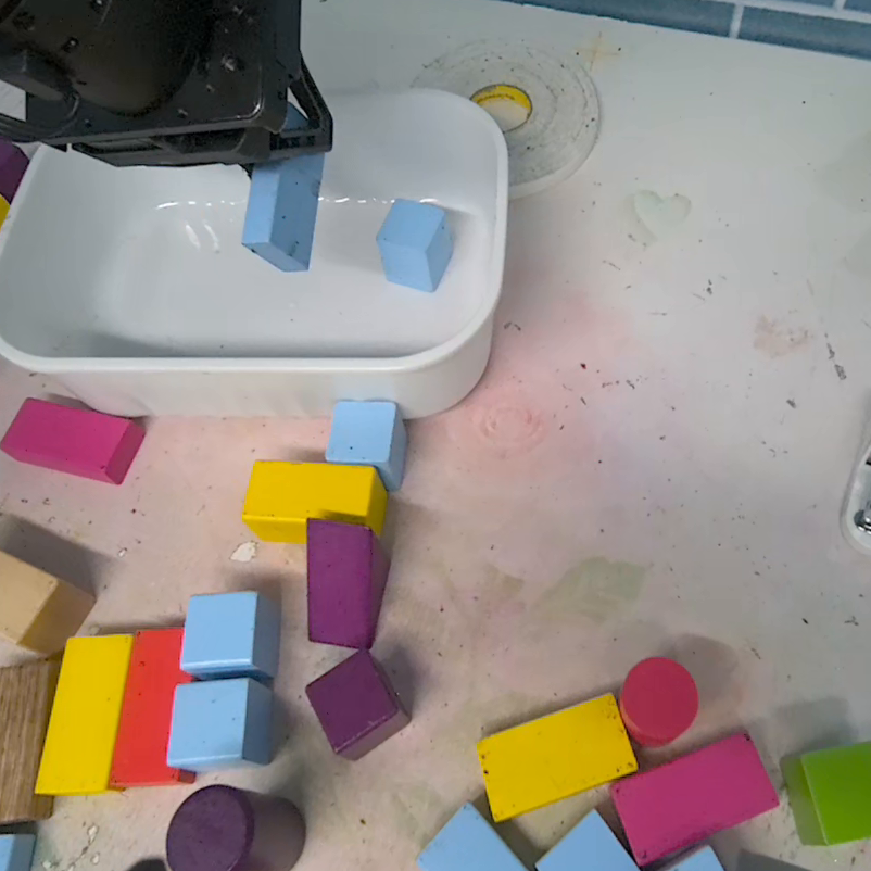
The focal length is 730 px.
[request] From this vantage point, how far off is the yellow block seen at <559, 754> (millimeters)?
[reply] roughly 296 mm
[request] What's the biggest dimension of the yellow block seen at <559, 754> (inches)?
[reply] roughly 2.3 in
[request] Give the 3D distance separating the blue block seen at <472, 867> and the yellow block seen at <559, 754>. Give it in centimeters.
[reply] roughly 5.1 cm
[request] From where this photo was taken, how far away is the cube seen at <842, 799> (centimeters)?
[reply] roughly 27.2 cm
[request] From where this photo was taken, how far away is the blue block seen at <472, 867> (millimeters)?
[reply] roughly 279 mm
